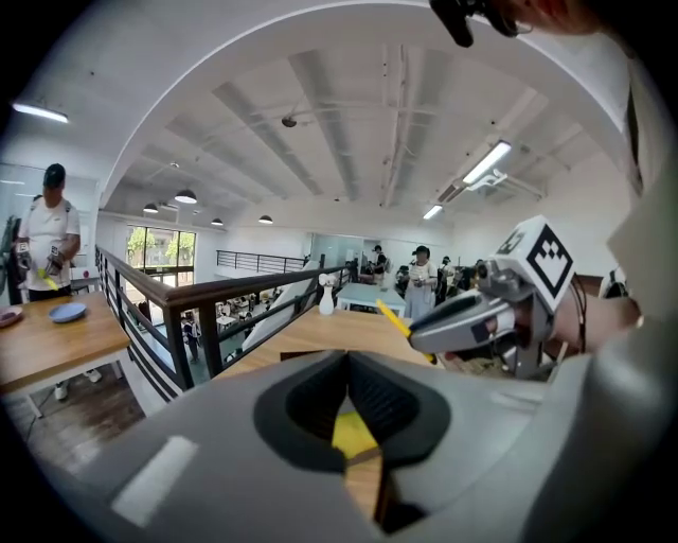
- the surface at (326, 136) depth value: 253 cm.
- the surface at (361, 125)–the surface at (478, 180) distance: 225 cm.
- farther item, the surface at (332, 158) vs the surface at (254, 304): The surface at (254, 304).
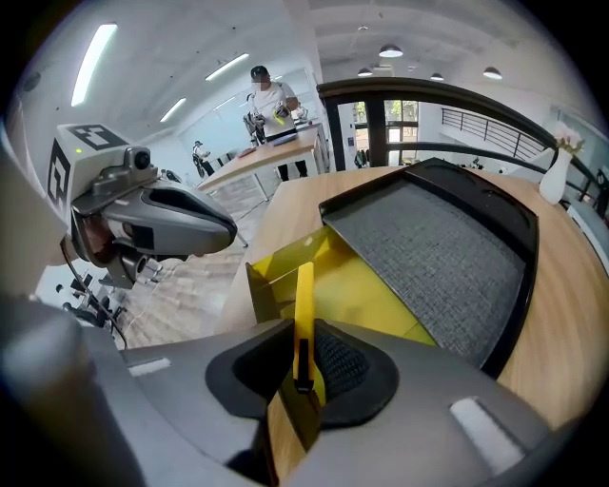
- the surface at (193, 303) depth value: 122 cm.
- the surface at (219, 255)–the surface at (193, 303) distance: 62 cm.
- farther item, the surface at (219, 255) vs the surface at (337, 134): The surface at (219, 255).
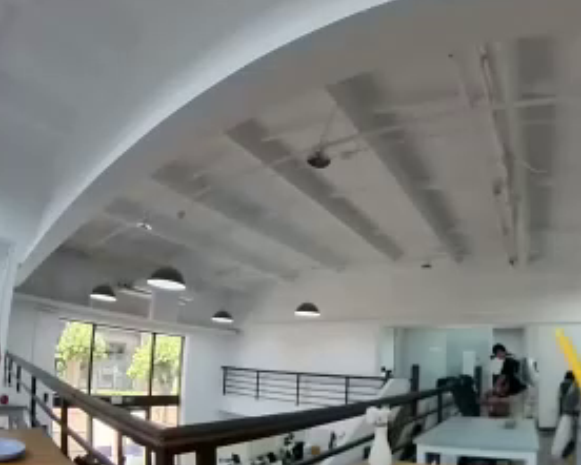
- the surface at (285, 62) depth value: 107 cm.
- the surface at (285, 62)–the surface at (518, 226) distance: 422 cm.
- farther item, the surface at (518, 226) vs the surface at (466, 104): The surface at (518, 226).
